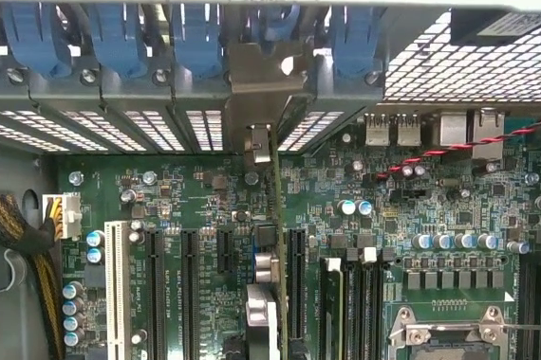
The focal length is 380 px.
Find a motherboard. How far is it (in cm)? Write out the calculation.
Position in the image: (402, 264)
Endpoints: (62, 256), (519, 279)
Apparent span = sqrt((519 - 62)**2 + (279 - 256)**2) = 458 px
Real span ~ 27.6 cm
Distance from the camera = focal length * real span / apparent span = 380 * 27.6 / 458 = 22.9 cm
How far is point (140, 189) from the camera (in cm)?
21.6
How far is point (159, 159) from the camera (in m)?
0.215
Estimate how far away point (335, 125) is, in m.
0.145
